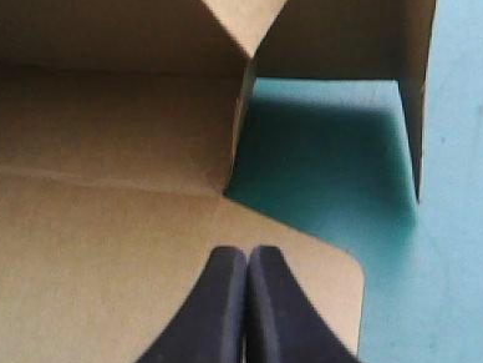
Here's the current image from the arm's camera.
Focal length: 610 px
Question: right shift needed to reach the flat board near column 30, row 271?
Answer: No.

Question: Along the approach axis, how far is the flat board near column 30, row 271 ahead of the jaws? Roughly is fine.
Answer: 0.23 m.

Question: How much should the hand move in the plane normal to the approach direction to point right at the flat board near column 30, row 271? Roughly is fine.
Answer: Left 0.13 m, down 0.15 m.

